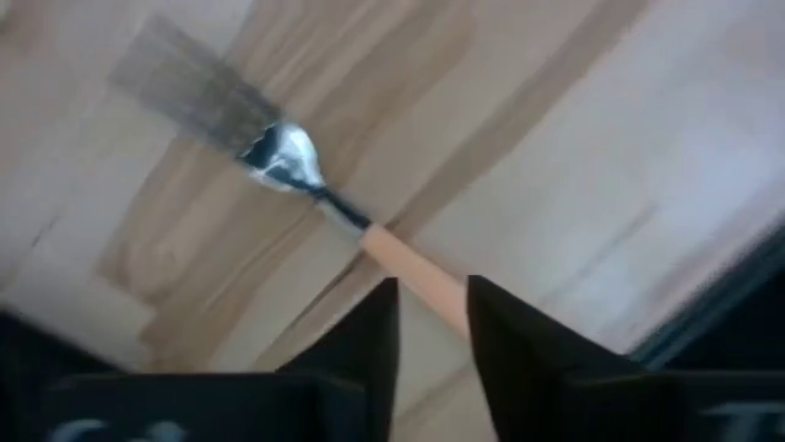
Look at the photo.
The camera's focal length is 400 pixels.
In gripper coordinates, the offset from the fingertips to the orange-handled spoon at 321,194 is 1.5 inches left, 0.5 inches up and 2.0 inches forward.
